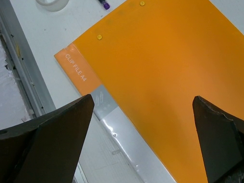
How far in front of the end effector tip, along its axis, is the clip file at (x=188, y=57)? 4.9 in
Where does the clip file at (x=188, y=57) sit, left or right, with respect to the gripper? right
